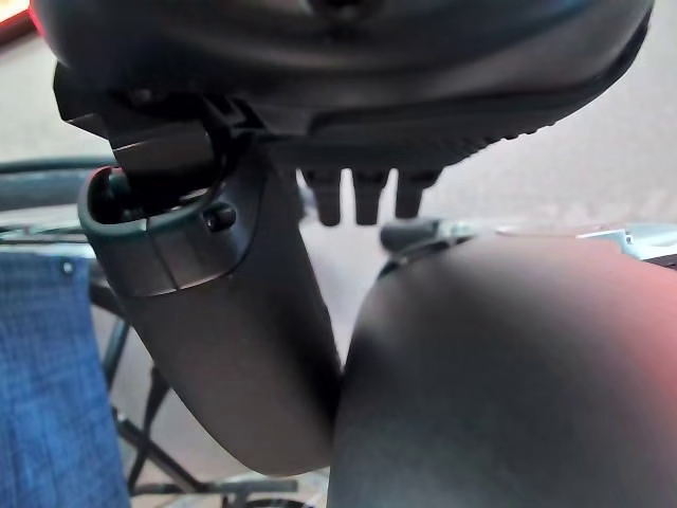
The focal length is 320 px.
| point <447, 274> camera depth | 75 mm. |
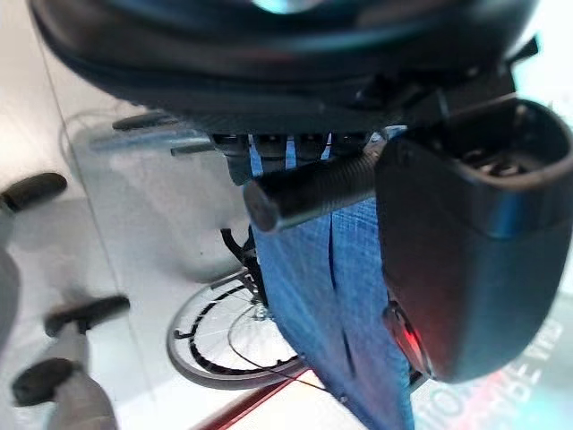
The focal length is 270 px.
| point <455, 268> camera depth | 57 mm. |
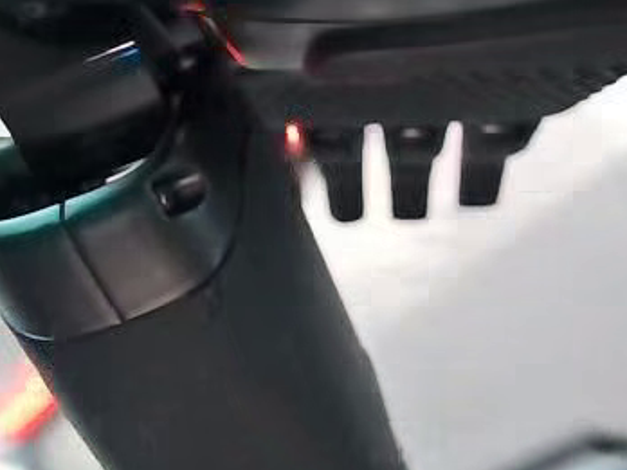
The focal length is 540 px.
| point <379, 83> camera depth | 65 mm. |
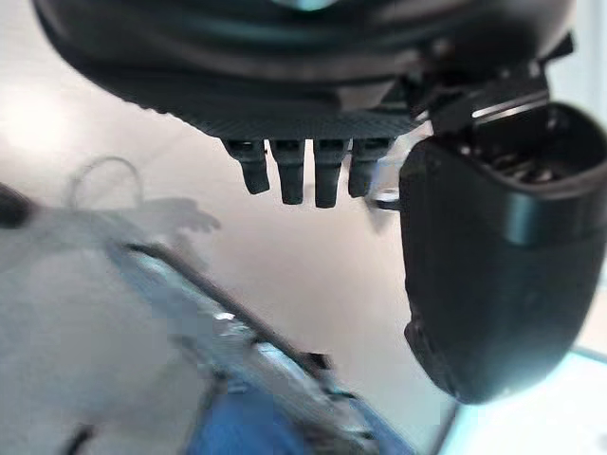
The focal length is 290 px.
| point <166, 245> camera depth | 518 mm. |
